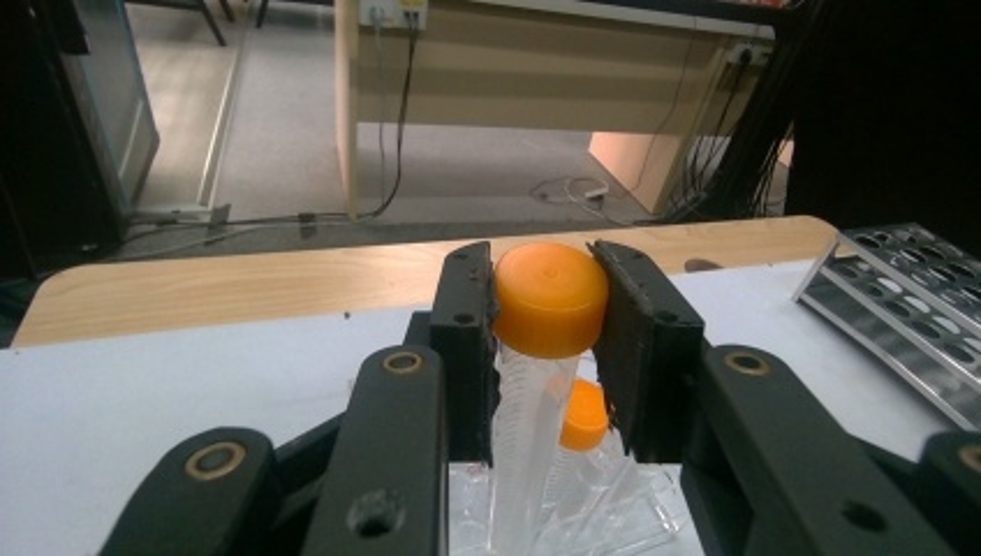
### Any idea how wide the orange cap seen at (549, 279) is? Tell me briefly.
Just about 0.8 in.

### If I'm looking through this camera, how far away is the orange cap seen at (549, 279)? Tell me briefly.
Roughly 3.9 in.

